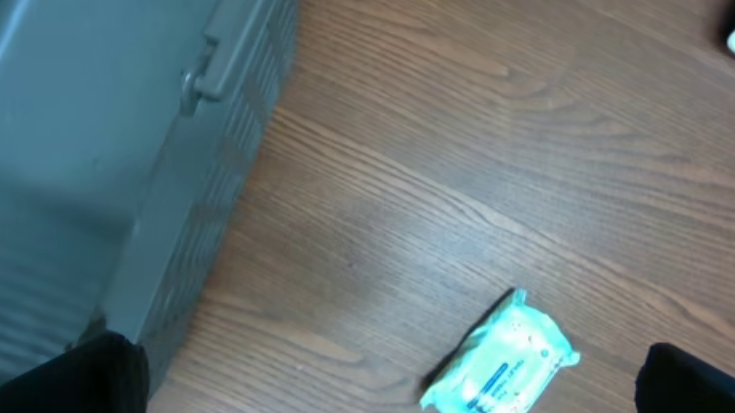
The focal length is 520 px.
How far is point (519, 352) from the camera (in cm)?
42.5
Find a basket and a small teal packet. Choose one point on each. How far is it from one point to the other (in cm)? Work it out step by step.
Basket: at (85, 12), depth ≈ 44.0 cm
Small teal packet: at (516, 351), depth ≈ 42.5 cm
Gap across the image ≈ 46.1 cm
Depth gap = 44.0 - 42.5 = 1.5 cm
Total distance = √(gap across the image² + depth gap²) = √(46.1² + 1.5²) = 46.1 cm
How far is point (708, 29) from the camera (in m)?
0.49
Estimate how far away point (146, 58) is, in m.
0.44
